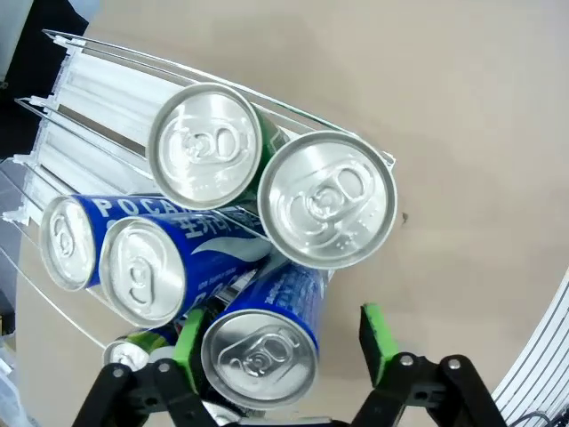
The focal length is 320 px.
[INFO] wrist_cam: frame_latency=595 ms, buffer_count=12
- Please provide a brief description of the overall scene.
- Several beverage cans lie with their metal ends facing the camera, on or around a white rack with thin wire dividers. The rack rests on a plain beige surface. A black gripper with two fingers extends into view from the bottom edge.
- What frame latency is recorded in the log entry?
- 595 ms
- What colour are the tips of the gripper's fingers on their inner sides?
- Bright green
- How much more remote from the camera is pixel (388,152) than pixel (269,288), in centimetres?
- 9.7 centimetres
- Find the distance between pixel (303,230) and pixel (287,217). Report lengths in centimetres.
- 0.8 centimetres
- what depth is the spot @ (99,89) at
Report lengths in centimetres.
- 28.0 centimetres
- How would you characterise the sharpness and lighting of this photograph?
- The image is brightly lit and slightly soft, with a somewhat hazy appearance.
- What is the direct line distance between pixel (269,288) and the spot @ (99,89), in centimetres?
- 28.5 centimetres
